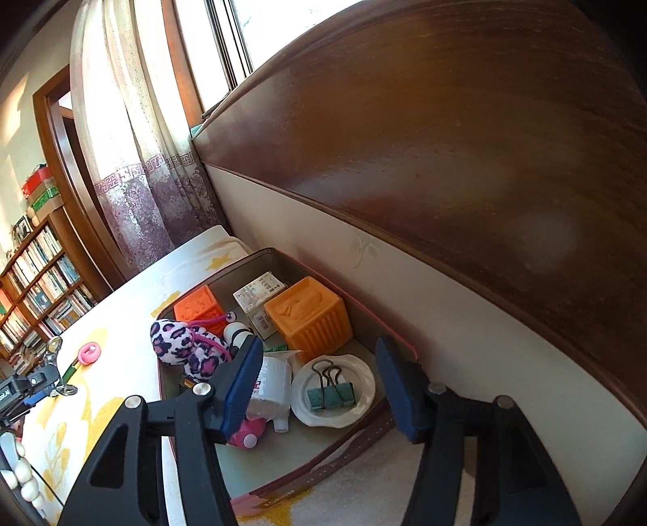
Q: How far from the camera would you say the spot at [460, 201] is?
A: About 72 mm from the camera.
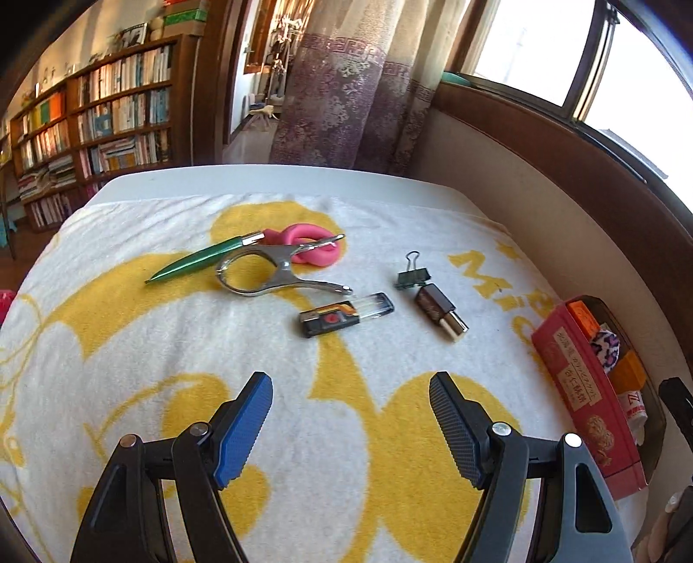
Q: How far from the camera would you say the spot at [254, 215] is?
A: About 294 mm from the camera.
